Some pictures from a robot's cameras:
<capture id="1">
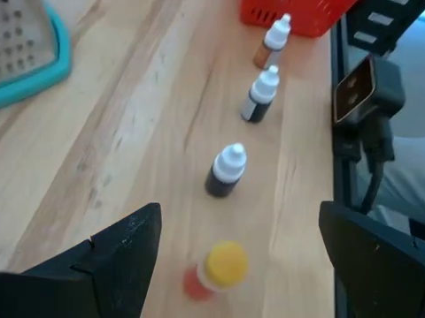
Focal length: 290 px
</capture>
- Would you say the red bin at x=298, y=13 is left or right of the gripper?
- right
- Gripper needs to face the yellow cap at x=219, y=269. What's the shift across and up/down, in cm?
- 0.7 cm to the left, 3.5 cm down
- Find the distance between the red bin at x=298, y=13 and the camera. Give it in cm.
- approximately 26.8 cm
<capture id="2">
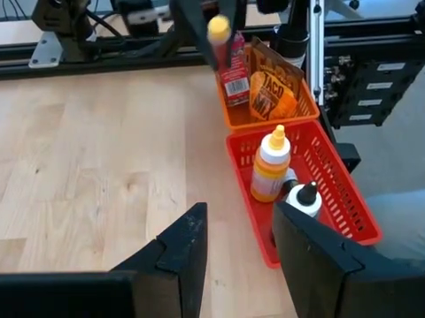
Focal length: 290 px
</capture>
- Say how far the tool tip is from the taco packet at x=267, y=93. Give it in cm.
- approximately 26.8 cm
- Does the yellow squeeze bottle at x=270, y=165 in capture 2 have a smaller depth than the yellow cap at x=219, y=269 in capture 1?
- nope
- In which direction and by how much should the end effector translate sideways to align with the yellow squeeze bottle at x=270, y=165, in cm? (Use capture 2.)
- 4.5 cm to the right
